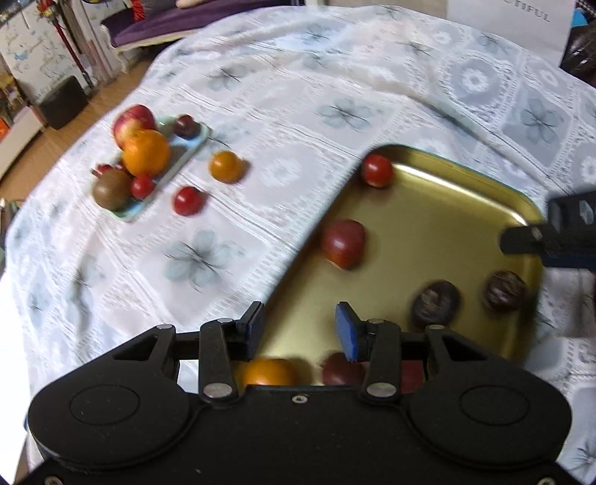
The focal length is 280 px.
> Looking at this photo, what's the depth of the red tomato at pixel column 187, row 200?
I'd say 293 mm.
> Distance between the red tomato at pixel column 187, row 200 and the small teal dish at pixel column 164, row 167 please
Close to 108 mm.
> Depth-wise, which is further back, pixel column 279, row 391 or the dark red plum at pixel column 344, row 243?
The dark red plum at pixel column 344, row 243 is farther.
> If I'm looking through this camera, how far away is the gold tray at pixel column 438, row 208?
Around 262 mm.
